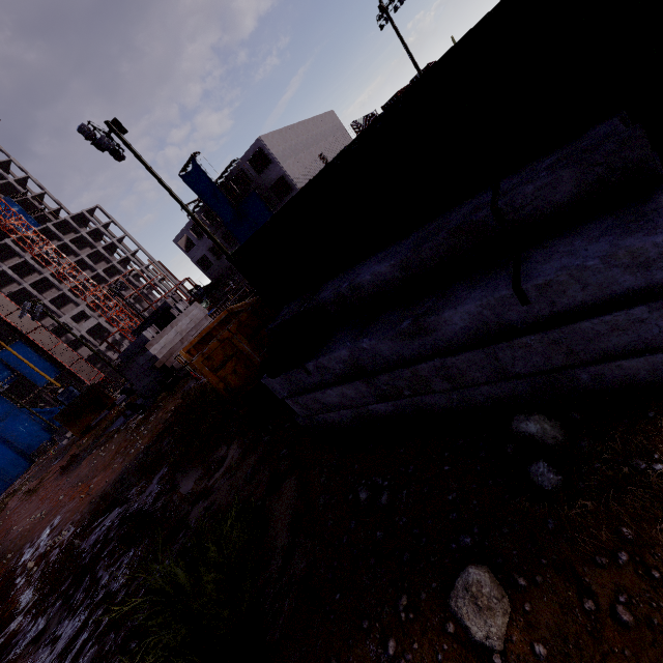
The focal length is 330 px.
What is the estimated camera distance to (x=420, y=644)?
6.55 ft

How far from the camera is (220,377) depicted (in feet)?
20.7

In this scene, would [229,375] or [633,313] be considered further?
[229,375]

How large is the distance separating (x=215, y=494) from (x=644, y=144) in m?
6.46

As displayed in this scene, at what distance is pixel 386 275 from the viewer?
3.30m

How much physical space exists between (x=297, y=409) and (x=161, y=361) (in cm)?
1402

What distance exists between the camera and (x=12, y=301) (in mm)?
55438

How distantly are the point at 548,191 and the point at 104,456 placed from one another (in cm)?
1815

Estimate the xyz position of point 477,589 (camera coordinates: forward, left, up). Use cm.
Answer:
(196, -86, -153)

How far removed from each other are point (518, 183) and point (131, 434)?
16.6m

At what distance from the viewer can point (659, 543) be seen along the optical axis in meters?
1.72

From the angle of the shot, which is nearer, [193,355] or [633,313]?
[633,313]

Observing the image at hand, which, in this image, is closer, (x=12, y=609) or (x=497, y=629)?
(x=497, y=629)

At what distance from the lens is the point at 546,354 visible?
2424 mm

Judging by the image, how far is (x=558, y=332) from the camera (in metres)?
2.27

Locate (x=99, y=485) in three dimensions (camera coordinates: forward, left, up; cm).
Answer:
(1104, 771, -512)

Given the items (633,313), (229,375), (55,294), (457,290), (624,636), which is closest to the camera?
(624,636)

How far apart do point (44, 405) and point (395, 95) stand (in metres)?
73.8

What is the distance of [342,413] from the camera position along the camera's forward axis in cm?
407

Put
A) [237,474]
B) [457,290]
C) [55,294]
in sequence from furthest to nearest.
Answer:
[55,294] → [237,474] → [457,290]

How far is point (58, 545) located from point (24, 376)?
67.0 m

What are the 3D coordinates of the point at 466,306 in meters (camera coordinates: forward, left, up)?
(2.48, -1.01, 0.19)

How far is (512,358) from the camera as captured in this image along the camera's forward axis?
2.56 m
